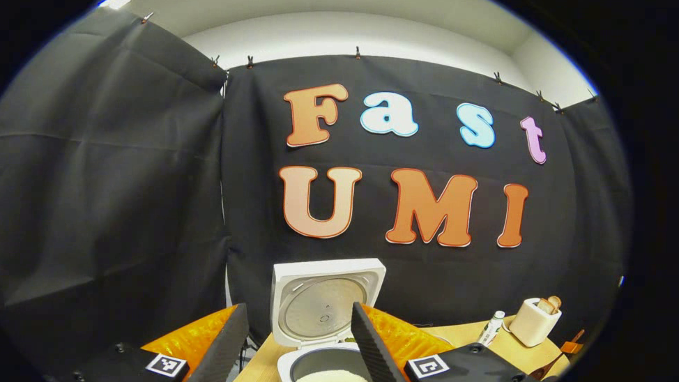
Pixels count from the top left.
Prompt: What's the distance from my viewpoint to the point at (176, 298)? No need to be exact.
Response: 524 millimetres

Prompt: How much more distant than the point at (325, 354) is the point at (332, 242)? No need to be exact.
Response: 443 millimetres

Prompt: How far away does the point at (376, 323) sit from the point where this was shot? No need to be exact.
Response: 112 millimetres

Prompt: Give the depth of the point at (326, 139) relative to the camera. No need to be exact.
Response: 862 millimetres

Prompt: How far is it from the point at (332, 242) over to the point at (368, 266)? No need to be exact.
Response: 444 millimetres

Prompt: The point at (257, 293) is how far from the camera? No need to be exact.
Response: 901 millimetres

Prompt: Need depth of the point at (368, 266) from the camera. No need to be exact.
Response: 401 millimetres

